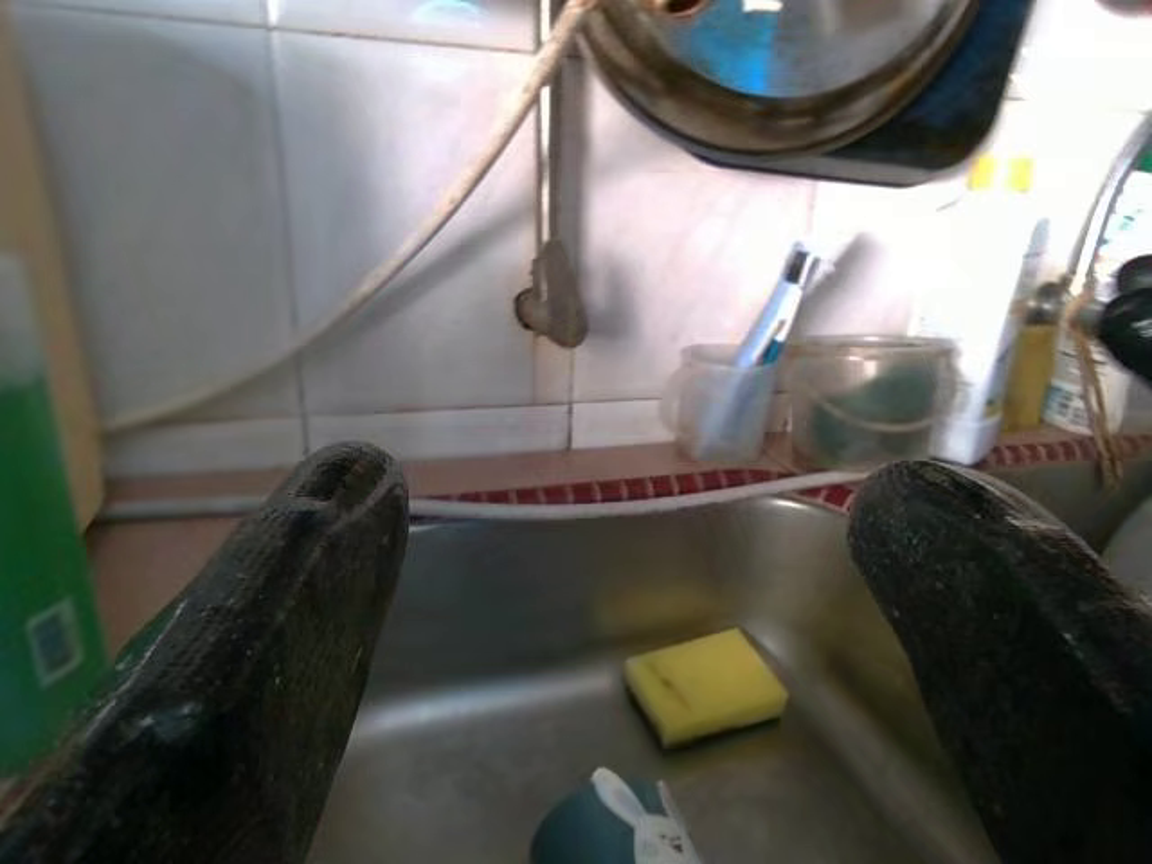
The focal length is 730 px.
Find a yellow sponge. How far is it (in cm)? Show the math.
Location: (704, 686)
Edge pixels: (636, 708), (769, 668)
Apparent span = √((769 − 636)² + (708 − 668)²) = 139 px
Physical span ≈ 10.0 cm
Depth = focal length × physical span ÷ apparent span = 730 × 10.0 ÷ 139 = 52.5 cm
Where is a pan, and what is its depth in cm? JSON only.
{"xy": [794, 72], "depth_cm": 44.1}
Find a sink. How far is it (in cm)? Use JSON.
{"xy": [503, 648], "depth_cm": 49.4}
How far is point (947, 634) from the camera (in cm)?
8.2
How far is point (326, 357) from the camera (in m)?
0.486
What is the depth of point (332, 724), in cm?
7.7
